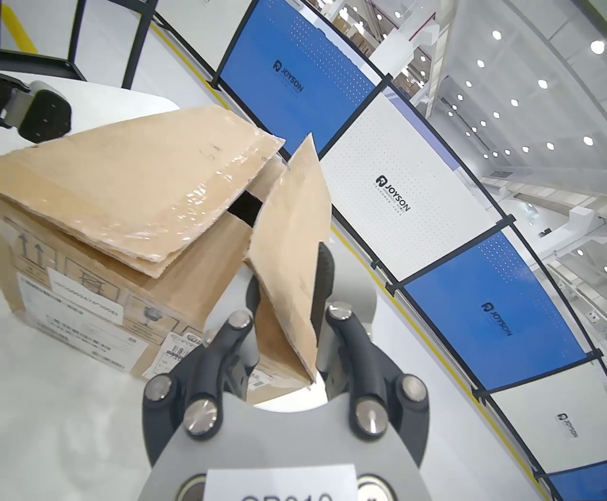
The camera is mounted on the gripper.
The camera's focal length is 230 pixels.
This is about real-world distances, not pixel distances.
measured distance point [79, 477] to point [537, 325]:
2841 millimeters
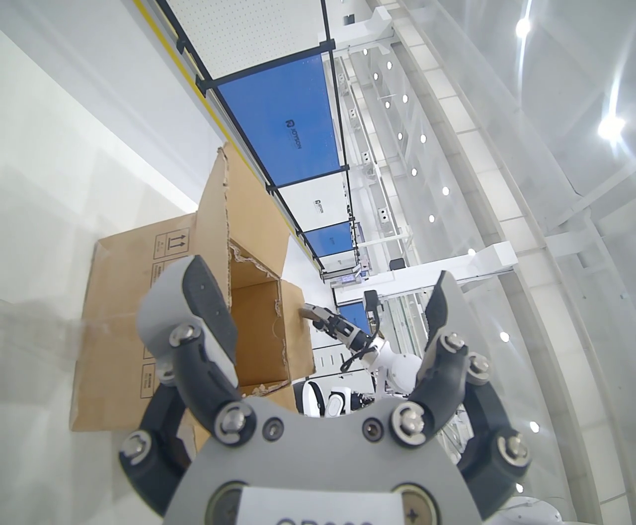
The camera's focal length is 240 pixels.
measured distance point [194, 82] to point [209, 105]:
197 millimeters
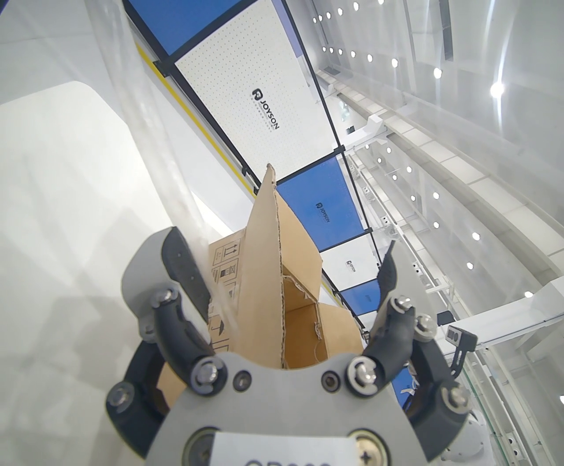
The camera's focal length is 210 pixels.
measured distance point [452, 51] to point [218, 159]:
7849 millimeters
